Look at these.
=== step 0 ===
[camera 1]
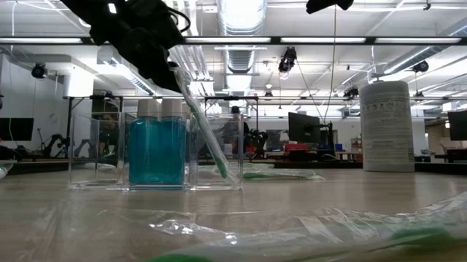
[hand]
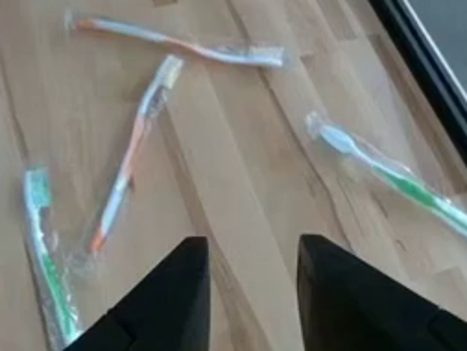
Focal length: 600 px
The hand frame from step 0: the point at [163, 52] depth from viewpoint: 52.0 cm
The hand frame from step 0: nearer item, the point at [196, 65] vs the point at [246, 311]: The point at [246, 311]
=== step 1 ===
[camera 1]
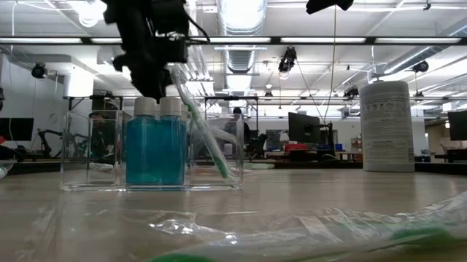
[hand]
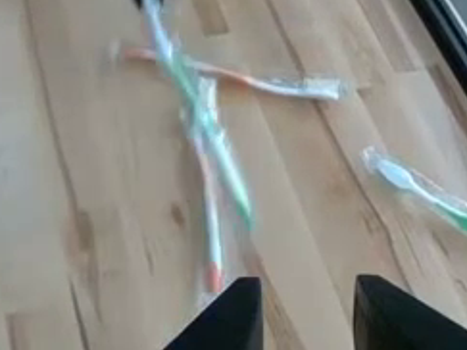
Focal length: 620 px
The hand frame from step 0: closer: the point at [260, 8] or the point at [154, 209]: The point at [154, 209]
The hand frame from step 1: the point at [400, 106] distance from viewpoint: 53.4 cm
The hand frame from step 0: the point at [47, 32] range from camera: 51.0 cm
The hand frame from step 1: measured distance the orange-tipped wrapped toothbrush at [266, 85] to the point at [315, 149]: 7.0 cm
